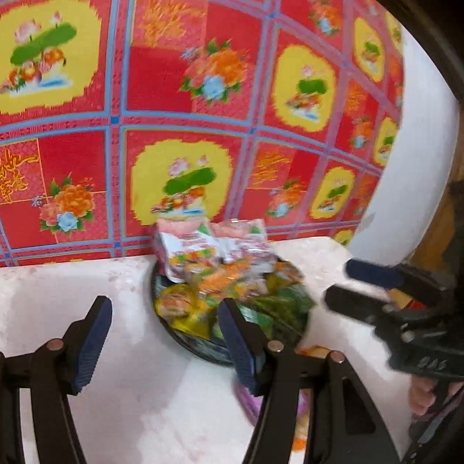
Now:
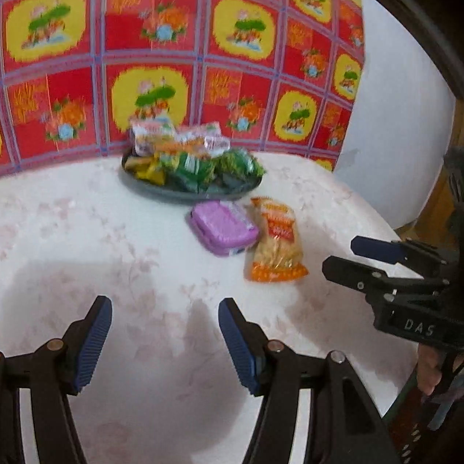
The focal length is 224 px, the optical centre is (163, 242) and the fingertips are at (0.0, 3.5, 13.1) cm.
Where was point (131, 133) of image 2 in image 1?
[158, 237]
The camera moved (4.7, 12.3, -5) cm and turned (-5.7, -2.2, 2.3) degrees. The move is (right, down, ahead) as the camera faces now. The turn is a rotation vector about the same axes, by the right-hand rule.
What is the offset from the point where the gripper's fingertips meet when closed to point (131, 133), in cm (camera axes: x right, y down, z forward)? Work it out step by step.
Same point in image 1: (158, 237)
Lens distortion: too large to triangulate
Depth ≈ 26.3 cm
Right of the camera ≈ -4.2 cm
Down from the camera ≈ -14.1 cm
From the fingertips = (right, down, depth) - fingertips = (-4.2, -14.1, 26.3) - (0.0, 3.5, 13.1) = (-4.2, -17.6, 13.2) cm
Between the fingers? no
